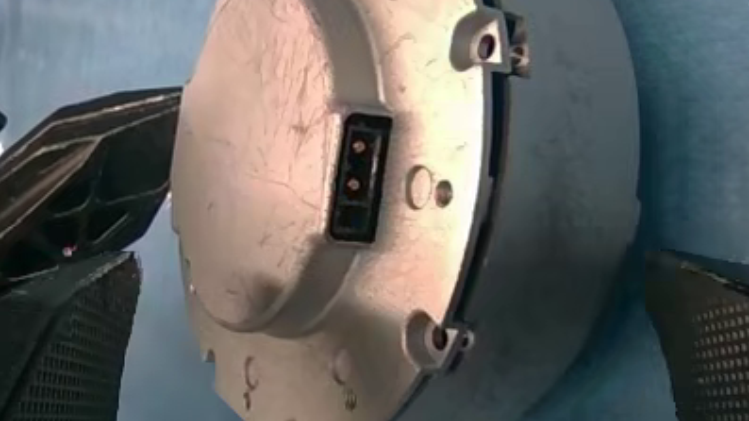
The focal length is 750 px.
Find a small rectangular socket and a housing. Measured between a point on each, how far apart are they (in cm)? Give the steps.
Small rectangular socket: at (357, 174), depth ≈ 9.7 cm
Housing: at (540, 133), depth ≈ 9.1 cm
Gap in the image plane ≈ 2.2 cm
Depth gap = 9.7 − 9.1 = 0.6 cm
Distance = √(gap in the image plane² + depth gap²) = √(2.2² + 0.6²) = 2.3 cm
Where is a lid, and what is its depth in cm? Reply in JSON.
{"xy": [295, 144], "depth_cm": 10.5}
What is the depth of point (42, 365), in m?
0.071
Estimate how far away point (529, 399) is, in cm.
10.8
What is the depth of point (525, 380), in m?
0.104
